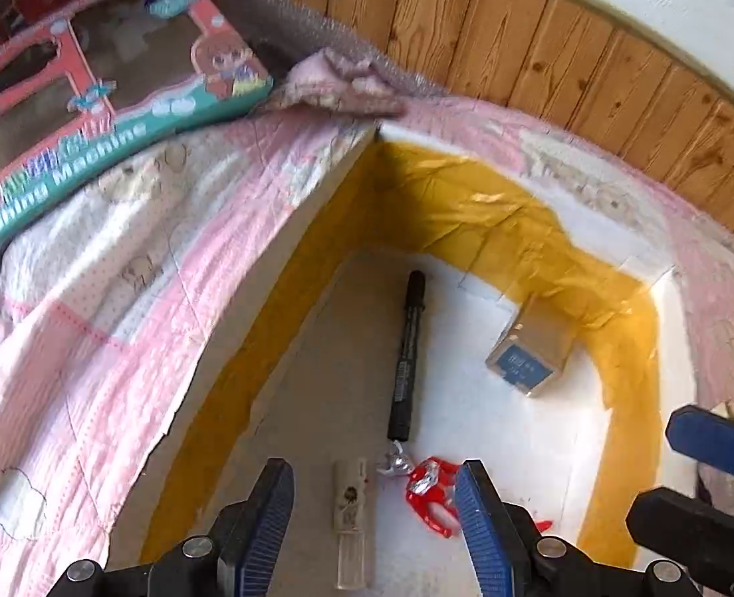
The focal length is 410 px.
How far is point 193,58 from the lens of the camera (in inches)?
13.70

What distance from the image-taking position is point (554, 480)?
0.246 meters

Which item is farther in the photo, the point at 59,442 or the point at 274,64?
the point at 274,64

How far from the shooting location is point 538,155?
488mm

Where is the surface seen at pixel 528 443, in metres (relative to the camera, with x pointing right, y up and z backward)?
(0.116, -0.100, -0.261)

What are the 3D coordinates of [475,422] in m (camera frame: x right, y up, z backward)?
(0.075, -0.084, -0.265)

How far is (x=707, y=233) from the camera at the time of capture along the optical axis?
0.495 metres

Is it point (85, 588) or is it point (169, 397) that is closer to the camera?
point (85, 588)

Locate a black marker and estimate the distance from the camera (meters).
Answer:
(407, 355), 0.275 meters

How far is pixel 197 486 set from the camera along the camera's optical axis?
6.87 inches

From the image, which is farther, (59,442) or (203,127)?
(203,127)

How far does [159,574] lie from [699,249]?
0.686 m

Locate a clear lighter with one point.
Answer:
(352, 528)

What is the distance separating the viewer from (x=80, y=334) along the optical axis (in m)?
0.253

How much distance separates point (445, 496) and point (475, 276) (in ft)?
0.559

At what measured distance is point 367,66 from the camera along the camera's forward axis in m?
0.493

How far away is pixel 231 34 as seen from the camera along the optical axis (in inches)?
14.37

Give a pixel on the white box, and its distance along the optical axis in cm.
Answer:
(667,338), 20.5 cm

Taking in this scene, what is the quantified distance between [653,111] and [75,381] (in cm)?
72.6

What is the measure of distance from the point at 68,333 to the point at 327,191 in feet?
0.712
